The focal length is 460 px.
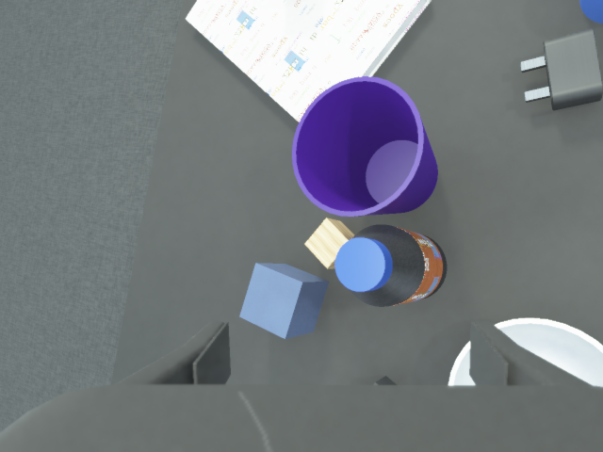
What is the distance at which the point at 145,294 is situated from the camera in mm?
483

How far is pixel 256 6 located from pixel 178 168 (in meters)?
0.175

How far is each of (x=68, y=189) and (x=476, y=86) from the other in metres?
1.602

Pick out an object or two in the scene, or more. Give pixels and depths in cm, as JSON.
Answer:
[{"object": "bottle", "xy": [390, 266], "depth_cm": 25.2}, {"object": "charger", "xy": [568, 71], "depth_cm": 28.4}, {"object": "cube", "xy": [284, 299], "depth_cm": 34.8}, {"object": "cup", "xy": [364, 150], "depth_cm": 35.5}, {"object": "book", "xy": [304, 40], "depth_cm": 39.9}, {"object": "block", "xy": [329, 241], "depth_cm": 35.2}]

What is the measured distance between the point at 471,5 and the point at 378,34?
0.241 feet

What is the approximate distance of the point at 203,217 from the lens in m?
0.454

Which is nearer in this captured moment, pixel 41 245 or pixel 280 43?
pixel 280 43

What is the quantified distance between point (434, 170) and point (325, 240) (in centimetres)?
9.8

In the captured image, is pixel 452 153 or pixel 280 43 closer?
pixel 452 153

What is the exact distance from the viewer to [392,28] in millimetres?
359

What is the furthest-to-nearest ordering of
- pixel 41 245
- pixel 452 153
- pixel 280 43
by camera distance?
pixel 41 245 → pixel 280 43 → pixel 452 153

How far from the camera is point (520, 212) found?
0.312m

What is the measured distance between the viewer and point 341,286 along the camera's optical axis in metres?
0.374

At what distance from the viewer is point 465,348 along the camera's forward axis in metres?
0.292

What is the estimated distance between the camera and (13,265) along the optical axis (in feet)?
5.740

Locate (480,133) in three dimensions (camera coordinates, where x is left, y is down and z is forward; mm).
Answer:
(-133, -69, 330)

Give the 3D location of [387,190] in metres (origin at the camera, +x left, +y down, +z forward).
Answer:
(-0.069, -0.028, 0.358)

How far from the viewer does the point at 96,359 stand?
1485 mm
